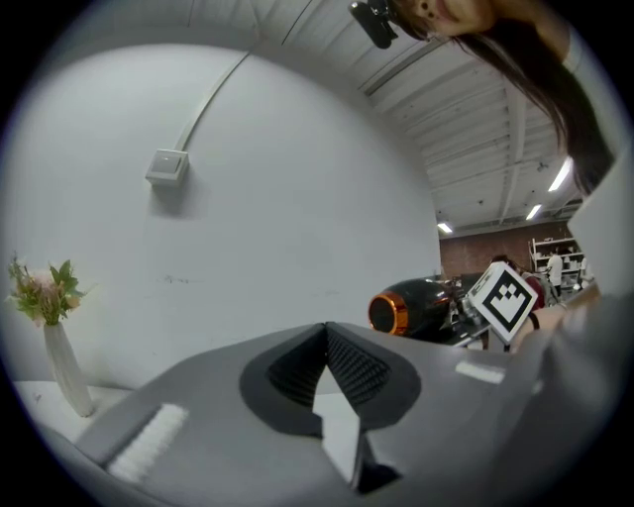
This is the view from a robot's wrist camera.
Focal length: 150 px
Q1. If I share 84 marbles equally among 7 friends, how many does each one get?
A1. Each friend gets 12 marbles.

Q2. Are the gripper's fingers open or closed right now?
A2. Closed

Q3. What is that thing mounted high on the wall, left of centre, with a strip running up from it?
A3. It looks like a white light switch.

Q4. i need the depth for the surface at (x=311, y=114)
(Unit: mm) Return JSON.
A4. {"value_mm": 530}

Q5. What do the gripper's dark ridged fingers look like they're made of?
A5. Black rubber or plastic

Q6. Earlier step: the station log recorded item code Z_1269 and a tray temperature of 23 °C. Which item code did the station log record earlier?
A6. Z_1269

